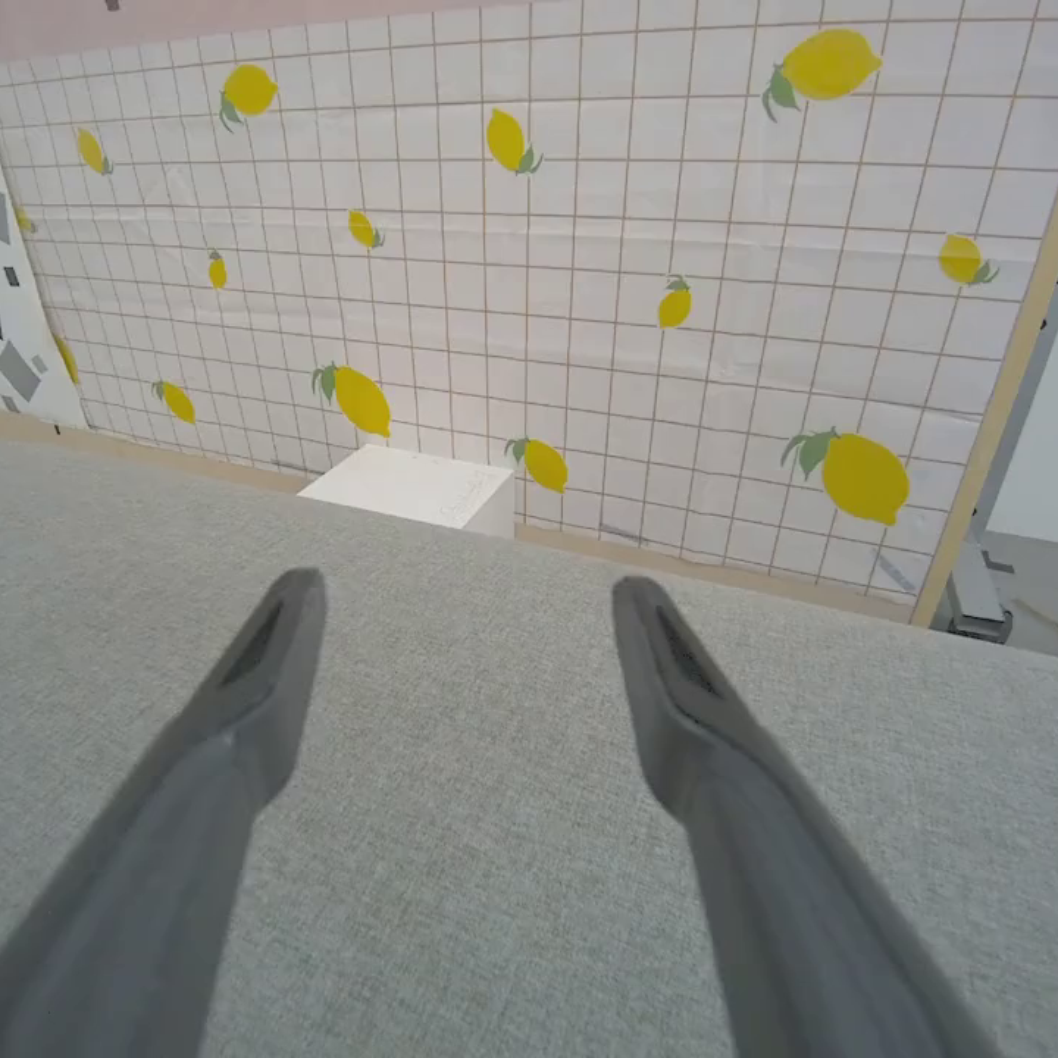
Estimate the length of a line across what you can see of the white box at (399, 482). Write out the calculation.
Actual span ≈ 23.5 cm
Edge pixels: (330, 470), (513, 504)
Span in pixels = √((513 - 330)² + (504 - 470)²) = 186 px
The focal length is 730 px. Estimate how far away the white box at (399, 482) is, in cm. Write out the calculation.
Depth = focal length × actual span / span in pixels = 730 × 23.5 / 186 = 92.2 cm
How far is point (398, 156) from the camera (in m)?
0.77
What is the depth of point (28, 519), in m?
0.38
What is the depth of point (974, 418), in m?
0.64
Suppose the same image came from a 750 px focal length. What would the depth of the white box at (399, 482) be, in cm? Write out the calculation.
Depth = focal length × actual span / span in pixels = 750 × 23.5 / 186 = 94.8 cm
